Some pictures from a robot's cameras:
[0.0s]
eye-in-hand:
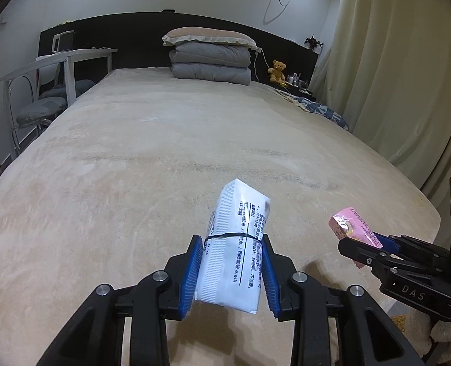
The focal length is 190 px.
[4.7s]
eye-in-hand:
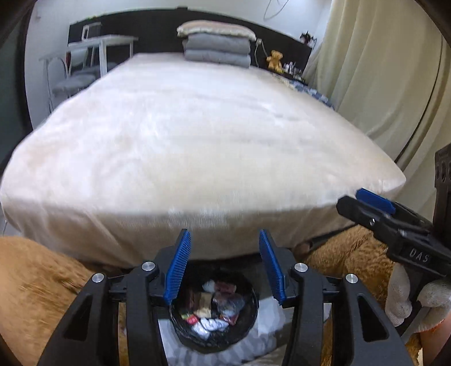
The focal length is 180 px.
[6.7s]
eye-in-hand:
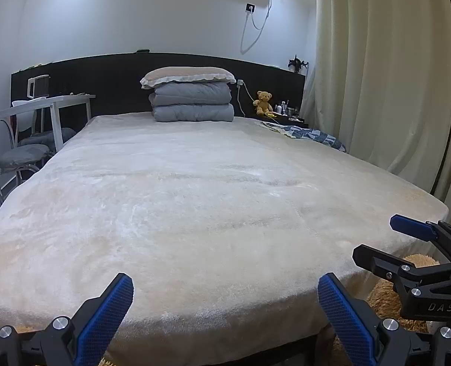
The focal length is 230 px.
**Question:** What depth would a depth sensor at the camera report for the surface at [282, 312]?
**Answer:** 0.282 m

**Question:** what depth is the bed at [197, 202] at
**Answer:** 0.446 m

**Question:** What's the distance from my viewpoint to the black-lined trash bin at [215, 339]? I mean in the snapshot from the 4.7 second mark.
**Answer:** 0.378 m

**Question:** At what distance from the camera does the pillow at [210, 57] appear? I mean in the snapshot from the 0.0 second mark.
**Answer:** 1.189 m

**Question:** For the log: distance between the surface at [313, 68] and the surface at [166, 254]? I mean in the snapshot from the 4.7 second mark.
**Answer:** 2.472 m

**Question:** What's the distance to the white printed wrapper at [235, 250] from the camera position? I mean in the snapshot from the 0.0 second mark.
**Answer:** 0.101 m

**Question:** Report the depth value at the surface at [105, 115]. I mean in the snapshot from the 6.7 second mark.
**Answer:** 1.730 m

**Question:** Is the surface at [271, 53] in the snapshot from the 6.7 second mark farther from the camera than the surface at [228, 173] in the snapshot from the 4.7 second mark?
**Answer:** Yes

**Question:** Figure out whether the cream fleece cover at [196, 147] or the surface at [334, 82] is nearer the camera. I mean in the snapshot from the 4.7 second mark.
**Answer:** The cream fleece cover at [196, 147]

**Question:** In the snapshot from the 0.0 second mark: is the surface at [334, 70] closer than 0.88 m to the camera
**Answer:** No

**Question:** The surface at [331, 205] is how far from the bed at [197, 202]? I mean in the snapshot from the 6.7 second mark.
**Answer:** 0.296 m

